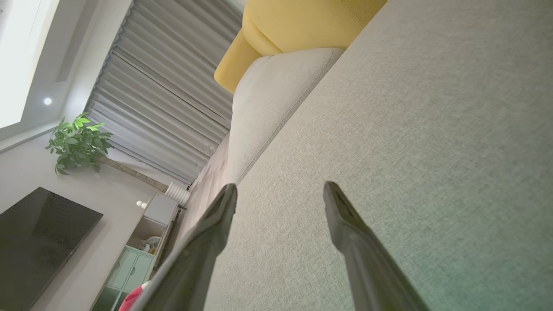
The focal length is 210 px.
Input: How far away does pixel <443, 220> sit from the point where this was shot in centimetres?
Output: 12.9
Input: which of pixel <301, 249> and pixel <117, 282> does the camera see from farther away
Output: pixel <117, 282>
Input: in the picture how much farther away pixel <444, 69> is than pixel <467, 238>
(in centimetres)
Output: 6.0
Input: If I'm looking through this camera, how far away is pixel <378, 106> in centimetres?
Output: 21.8
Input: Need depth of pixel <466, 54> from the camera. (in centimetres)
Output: 16.6
